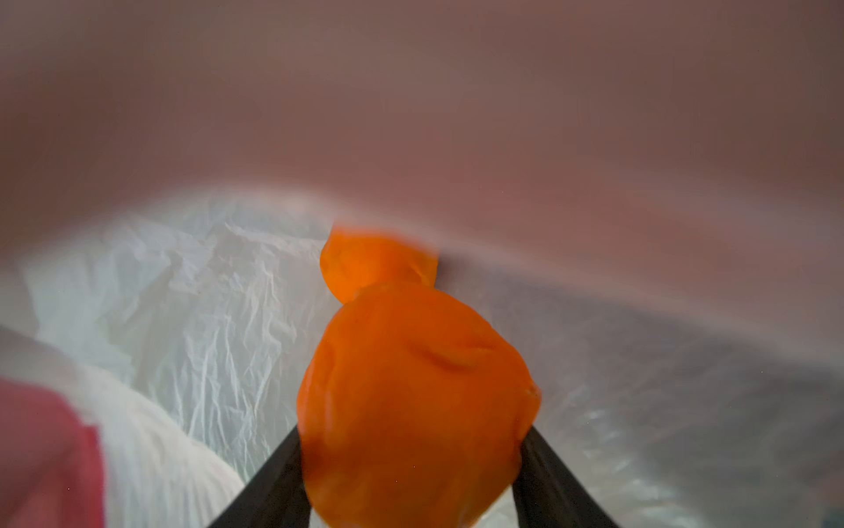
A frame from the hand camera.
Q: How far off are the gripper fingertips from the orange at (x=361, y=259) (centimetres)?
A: 8.8 cm
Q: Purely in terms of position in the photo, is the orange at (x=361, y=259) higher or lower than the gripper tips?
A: higher
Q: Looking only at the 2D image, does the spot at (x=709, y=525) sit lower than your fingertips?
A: yes
